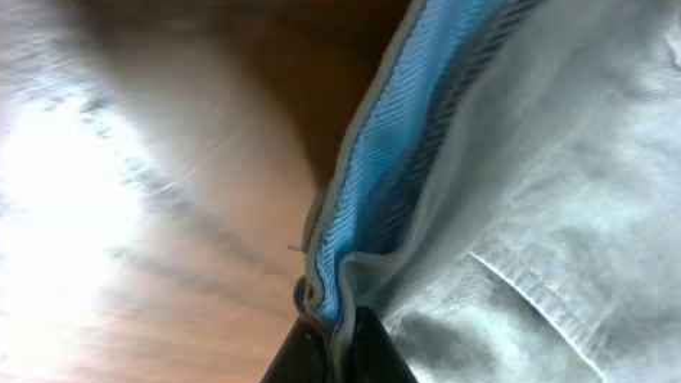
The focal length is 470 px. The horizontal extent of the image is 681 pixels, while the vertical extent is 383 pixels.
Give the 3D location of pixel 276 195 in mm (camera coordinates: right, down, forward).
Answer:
(-15, 1, 113)

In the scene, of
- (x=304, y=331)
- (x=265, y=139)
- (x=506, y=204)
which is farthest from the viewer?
(x=506, y=204)

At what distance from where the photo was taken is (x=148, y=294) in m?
0.121

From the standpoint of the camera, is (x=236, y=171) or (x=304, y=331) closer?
(x=304, y=331)

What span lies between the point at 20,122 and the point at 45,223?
0.025 meters

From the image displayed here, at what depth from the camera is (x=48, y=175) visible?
92 millimetres

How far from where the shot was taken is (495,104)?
0.369 feet

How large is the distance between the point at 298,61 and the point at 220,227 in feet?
0.149

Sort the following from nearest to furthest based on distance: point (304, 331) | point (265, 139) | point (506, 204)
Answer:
point (304, 331)
point (265, 139)
point (506, 204)

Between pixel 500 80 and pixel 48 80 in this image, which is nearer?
pixel 48 80

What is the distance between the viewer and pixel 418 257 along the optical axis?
121 mm

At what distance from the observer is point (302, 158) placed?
0.355 feet

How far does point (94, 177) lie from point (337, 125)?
0.171 feet

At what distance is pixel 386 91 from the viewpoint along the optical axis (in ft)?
0.296

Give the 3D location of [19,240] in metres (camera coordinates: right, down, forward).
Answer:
(-0.069, 0.010, 0.100)

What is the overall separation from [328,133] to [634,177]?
0.302 ft

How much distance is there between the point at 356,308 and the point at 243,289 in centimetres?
4.9

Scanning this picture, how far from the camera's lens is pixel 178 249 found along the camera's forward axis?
11.4cm

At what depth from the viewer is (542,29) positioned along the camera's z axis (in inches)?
4.18

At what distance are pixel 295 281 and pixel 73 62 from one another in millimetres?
79

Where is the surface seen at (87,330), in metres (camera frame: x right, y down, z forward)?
(-0.066, 0.036, 0.123)

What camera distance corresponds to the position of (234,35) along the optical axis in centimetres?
8.6

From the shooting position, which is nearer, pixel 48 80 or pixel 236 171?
pixel 48 80
